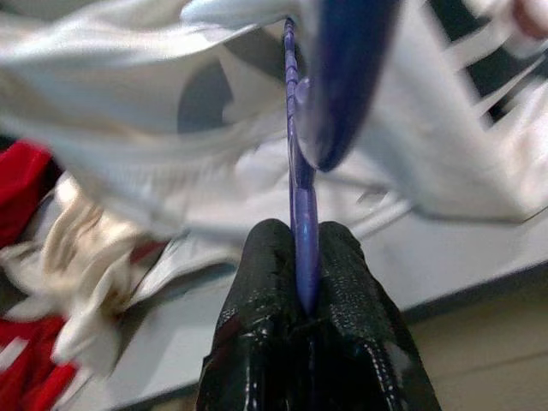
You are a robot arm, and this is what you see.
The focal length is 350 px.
the point at (175, 366) z distance from camera: 22.8 centimetres
the point at (531, 105) depth: 16.2 centimetres
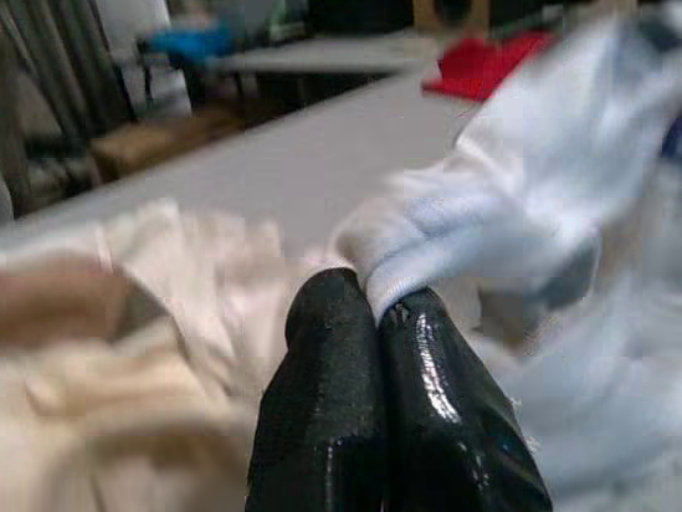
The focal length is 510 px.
the point at (409, 359) z distance from camera: 6.6 centimetres
the point at (121, 454) depth: 15.9 centimetres
